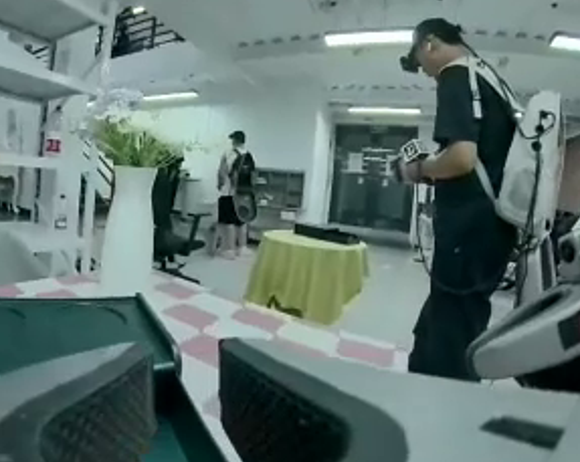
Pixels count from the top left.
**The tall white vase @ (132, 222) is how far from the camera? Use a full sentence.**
The distance from the camera to the tall white vase @ (132, 222) is 0.456 m.

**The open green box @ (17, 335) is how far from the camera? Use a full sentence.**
The distance from the camera to the open green box @ (17, 335) is 0.188 m.

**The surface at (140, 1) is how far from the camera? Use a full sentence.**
The distance from the camera to the surface at (140, 1) is 2.031 m.

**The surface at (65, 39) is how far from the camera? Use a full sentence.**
The distance from the camera to the surface at (65, 39) is 1.351 m.

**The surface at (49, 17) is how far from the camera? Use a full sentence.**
The distance from the camera to the surface at (49, 17) is 1.047 m.

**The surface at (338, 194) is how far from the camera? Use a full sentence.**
The distance from the camera to the surface at (338, 194) is 5.236 m.

